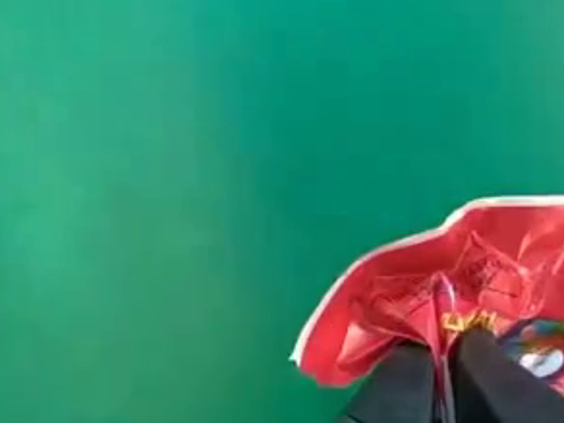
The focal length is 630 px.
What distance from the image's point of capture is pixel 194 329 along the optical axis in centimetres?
14.2

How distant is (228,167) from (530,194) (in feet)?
0.243

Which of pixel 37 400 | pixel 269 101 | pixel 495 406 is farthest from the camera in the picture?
pixel 269 101

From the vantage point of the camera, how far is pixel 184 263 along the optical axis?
0.146 metres

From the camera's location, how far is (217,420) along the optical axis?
13.6 centimetres

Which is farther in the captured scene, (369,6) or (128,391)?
(369,6)

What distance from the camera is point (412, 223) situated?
5.83 inches

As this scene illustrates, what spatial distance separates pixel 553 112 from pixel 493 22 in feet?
0.098

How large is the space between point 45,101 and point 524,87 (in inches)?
4.64

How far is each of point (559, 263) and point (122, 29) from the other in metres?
0.118

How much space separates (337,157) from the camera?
154 millimetres

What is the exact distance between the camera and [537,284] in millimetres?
108

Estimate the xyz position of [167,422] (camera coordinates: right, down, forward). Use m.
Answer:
(-0.024, 0.045, 0.136)

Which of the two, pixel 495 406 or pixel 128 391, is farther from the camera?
pixel 128 391

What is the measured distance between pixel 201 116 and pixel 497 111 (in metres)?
0.074

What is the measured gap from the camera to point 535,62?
16.1cm

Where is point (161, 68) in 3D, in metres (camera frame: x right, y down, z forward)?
(-0.028, -0.034, 0.161)

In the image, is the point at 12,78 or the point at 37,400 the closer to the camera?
the point at 37,400

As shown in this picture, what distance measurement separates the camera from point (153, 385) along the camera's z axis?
13.8cm

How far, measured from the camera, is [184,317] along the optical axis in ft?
0.468

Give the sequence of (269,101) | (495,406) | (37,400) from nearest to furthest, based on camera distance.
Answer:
1. (495,406)
2. (37,400)
3. (269,101)

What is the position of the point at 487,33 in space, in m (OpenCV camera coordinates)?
(0.055, -0.048, 0.164)

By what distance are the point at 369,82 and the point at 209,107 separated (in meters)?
0.040
